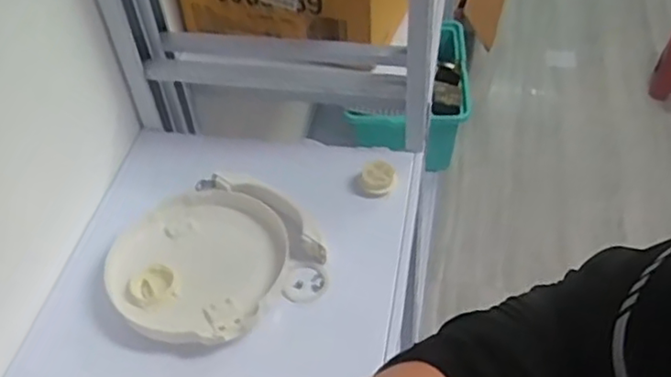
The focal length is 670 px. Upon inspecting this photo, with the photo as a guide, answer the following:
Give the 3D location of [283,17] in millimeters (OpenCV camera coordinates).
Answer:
(-81, -268, 1051)

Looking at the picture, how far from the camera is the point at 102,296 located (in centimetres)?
76.3

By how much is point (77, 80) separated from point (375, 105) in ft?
1.33

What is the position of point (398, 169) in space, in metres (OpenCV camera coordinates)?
(0.082, -0.025, 0.877)

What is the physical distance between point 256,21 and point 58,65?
0.35 m

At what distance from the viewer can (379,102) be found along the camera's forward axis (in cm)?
95.0

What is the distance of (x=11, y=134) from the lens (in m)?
0.81

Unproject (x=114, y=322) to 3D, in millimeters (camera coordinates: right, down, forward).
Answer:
(-244, 148, 739)

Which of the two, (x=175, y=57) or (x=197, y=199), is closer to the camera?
(x=197, y=199)

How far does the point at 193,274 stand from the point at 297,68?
326 mm

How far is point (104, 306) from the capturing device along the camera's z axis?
0.76 m

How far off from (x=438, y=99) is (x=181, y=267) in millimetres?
1253

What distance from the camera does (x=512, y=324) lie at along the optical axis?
41.1 centimetres

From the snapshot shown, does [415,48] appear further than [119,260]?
Yes

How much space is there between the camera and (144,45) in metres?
0.93

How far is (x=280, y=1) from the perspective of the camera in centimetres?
102.5

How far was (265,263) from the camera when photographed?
2.620ft

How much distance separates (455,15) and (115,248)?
2.16 metres

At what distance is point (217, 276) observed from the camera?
30.90 inches

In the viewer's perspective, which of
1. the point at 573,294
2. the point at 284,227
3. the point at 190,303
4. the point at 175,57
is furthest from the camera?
the point at 175,57

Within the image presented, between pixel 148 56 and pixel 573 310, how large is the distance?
0.71 m

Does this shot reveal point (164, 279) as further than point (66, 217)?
No

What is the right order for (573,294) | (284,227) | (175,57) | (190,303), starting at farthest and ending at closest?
(175,57) > (284,227) > (190,303) > (573,294)
